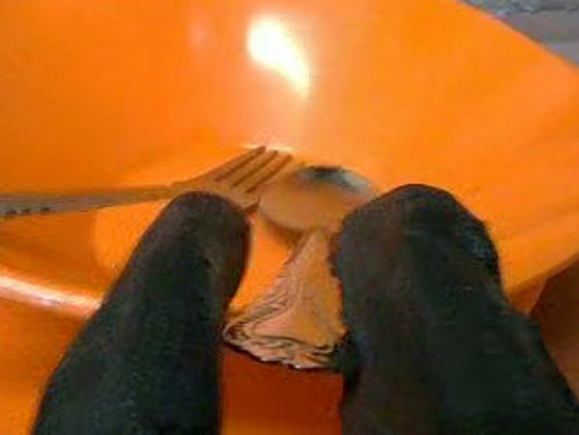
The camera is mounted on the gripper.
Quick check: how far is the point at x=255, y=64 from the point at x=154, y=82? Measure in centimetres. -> The estimated distance from the point at x=154, y=82 to the point at x=255, y=64 is 3.9 cm.
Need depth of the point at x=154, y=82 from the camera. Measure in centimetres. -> The estimated depth of the point at x=154, y=82 from the camera is 25.5 cm.
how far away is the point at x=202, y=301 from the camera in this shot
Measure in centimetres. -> In camera coordinates, the point at x=202, y=301 has a depth of 7.6 cm.
